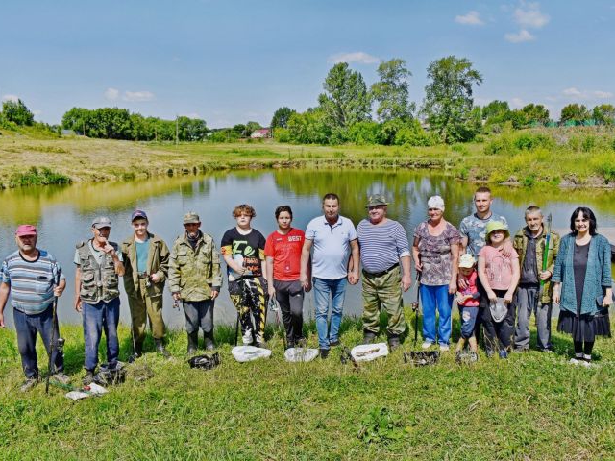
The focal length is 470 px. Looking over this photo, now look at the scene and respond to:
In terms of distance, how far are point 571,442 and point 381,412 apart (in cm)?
141

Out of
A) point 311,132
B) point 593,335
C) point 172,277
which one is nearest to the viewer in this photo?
point 593,335

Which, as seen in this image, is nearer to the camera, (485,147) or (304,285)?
(304,285)

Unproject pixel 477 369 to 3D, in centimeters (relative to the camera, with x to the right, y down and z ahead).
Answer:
(169, 138, 465)

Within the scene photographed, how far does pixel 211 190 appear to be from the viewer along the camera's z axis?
30664mm

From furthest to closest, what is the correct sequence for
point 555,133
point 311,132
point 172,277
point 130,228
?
1. point 311,132
2. point 555,133
3. point 130,228
4. point 172,277

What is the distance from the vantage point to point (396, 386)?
4.38 metres

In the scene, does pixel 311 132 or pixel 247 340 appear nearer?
pixel 247 340

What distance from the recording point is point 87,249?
17.0 feet

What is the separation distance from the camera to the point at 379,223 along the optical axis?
558 cm

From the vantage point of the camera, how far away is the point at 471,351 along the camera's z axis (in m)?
5.31

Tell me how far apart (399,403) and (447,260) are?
1991 millimetres

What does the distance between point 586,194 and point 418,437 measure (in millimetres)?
27001

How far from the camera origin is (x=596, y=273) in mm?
4608

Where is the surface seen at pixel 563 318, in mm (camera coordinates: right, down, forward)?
(2656, 911, 4824)

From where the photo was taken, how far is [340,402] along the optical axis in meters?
4.12

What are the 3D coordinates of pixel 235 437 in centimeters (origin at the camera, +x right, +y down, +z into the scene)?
(-56, 163, 373)

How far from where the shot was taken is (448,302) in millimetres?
5596

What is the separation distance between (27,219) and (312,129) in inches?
2298

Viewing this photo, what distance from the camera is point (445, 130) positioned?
202 feet

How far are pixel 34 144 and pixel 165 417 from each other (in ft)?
171

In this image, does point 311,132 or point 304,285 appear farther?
point 311,132

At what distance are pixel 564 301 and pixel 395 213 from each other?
50.4 feet
